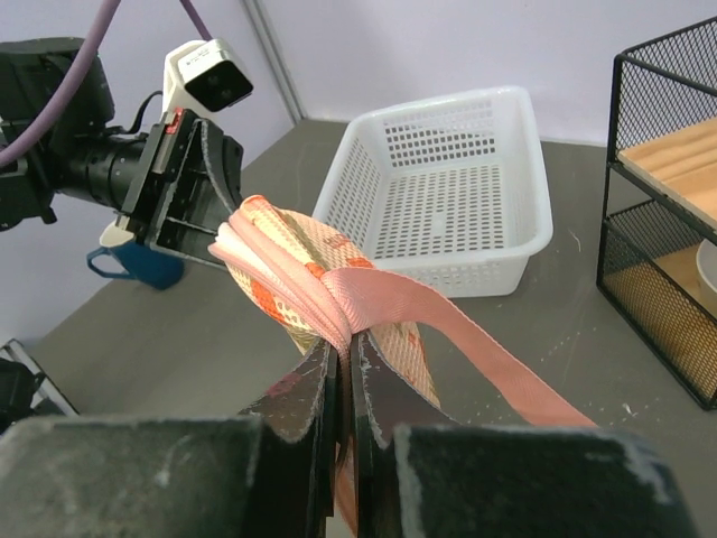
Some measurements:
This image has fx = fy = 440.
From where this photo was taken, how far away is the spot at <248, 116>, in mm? 959 mm
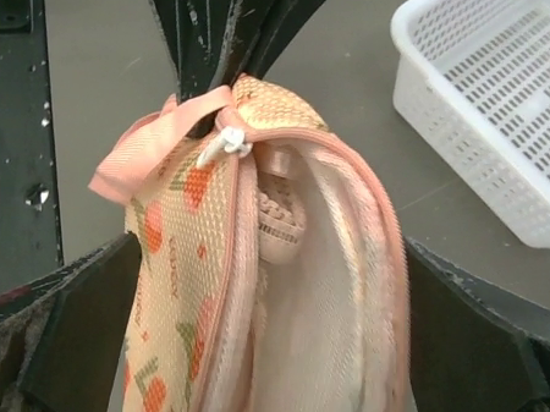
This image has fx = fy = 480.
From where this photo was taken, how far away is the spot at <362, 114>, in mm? 460 mm
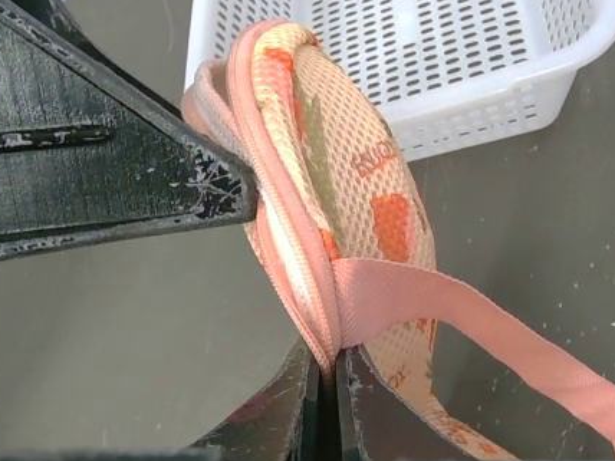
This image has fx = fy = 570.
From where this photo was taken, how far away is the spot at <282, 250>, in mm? 128 mm
